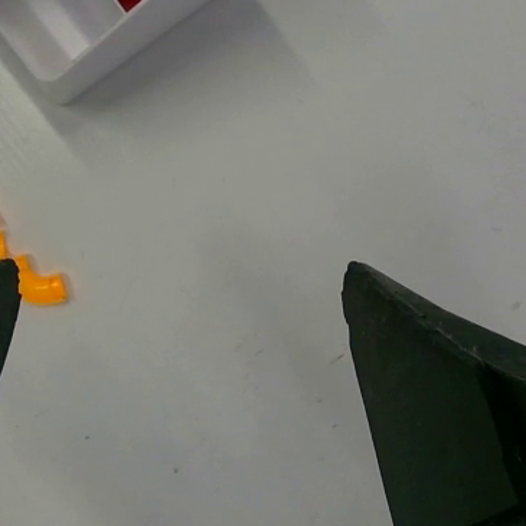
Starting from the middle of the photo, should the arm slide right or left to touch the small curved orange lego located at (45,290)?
left
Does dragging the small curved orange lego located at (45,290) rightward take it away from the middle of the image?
no
